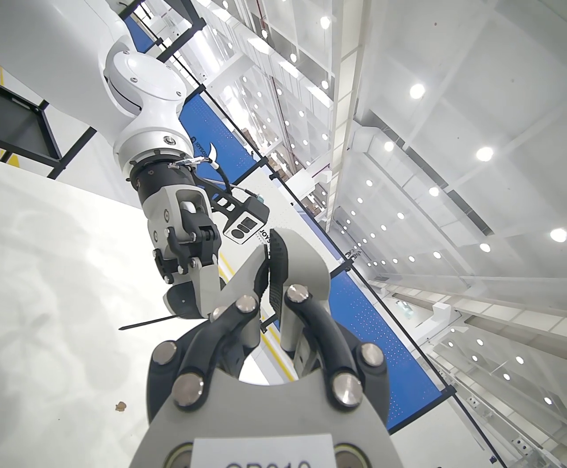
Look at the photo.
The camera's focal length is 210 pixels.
Could you check if point (491,294) is closer to the camera than 200 cm?
(A) Yes
(B) No
=> (B) No
is point (123,454) nearer to camera compared to point (491,282)
(A) No
(B) Yes
=> (B) Yes
Give me the depth of point (315,132).
(A) 582 cm
(B) 378 cm
(C) 245 cm
=> (A) 582 cm
Find the depth of point (464,146).
(A) 91 cm
(B) 177 cm
(C) 46 cm
(D) 346 cm
=> (D) 346 cm
Tell me the distance from the viewpoint to point (388,41).
(A) 158 cm
(B) 330 cm
=> (B) 330 cm
From the camera, how far is point (369,186)?
(A) 608 cm
(B) 165 cm
(C) 317 cm
=> (A) 608 cm
